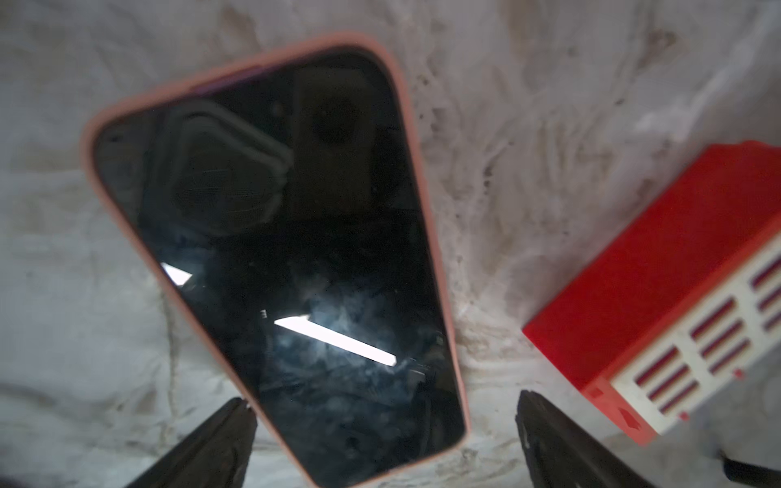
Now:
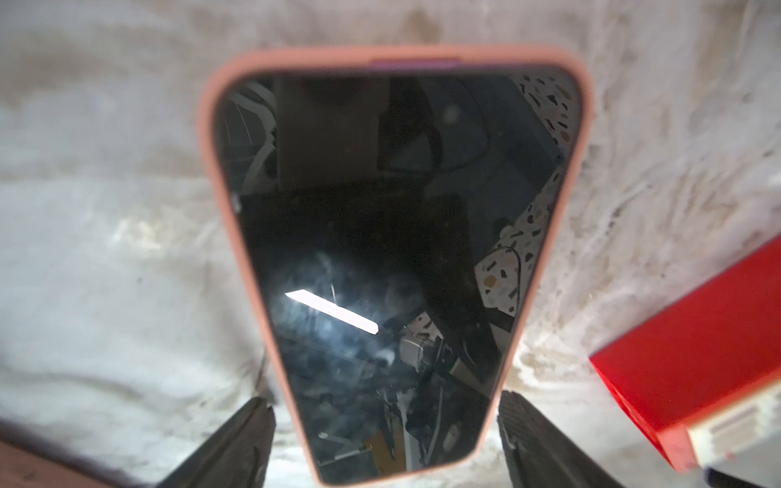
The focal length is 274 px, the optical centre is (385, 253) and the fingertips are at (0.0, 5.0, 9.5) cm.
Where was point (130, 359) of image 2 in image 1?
[36, 361]
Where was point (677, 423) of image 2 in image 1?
[597, 377]
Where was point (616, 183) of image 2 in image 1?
[474, 142]
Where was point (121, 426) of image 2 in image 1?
[39, 438]
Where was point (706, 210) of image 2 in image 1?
[582, 162]
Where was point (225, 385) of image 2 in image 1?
[139, 384]
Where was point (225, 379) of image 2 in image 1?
[137, 377]
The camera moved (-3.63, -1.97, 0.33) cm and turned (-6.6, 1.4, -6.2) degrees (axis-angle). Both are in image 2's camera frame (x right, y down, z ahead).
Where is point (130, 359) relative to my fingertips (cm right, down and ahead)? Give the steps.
Match in image 1: (36, 361)
Lens distortion: small
Corrected for the turn = (36, 361) rotated by (6.6, -1.4, 6.2) degrees = (21, 291)
Shift in x = 21 - 130 = -109 px
Pixels from centre = 21 - 385 = -364 px
Depth = (focal length * move right - pixels from centre * move ahead) / shift = (274 * (-3.63) - (-364) * 0.33) / (-109) = (-994.62 - (-120.12)) / (-109) = -874.5 / (-109) = 8.0 cm
Right of the camera ≈ -7.5 cm
Down from the camera ≈ 2.9 cm
From the fingertips = (right, down, depth) - fingertips = (-7.5, 2.9, 8.0) - (0.0, 5.0, 9.5) = (-7.5, -2.1, -1.5) cm
Between the fingers? no
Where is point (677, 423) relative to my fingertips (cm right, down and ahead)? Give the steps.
Match in image 1: (597, 377)
Lens distortion: small
Corrected for the turn = (597, 377) rotated by (6.6, -1.4, 6.2) degrees = (565, 359)
Shift in x = 565 - 677 = -112 px
Pixels from centre = 565 - 385 = 180 px
Depth = (focal length * move right - pixels from centre * move ahead) / shift = (274 * (-3.63) - 180 * 0.33) / (-112) = (-994.62 - 59.4) / (-112) = -1054.02 / (-112) = 9.4 cm
Right of the camera ≈ 10.0 cm
Down from the camera ≈ 5.4 cm
From the fingertips = (right, down, depth) - fingertips = (10.0, 5.4, 9.4) - (0.0, 5.0, 9.5) = (10.0, 0.4, -0.1) cm
Between the fingers? no
